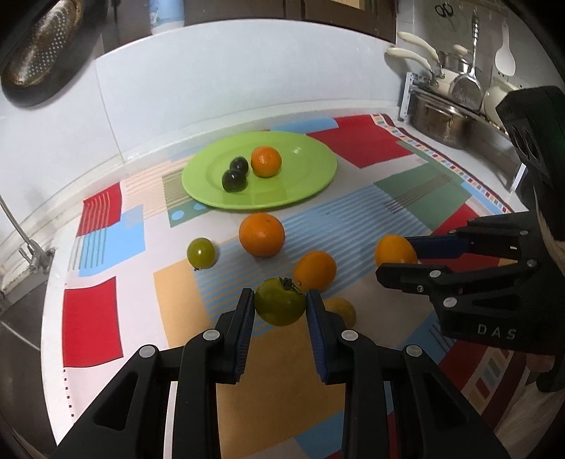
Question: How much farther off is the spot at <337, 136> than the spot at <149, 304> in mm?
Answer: 215 mm.

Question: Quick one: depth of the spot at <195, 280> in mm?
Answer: 183 mm.

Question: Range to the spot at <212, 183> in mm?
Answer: 267 mm.

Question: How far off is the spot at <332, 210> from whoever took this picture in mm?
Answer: 238 mm.

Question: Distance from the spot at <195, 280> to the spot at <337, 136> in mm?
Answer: 364 mm.

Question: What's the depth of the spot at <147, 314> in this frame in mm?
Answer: 159 mm.

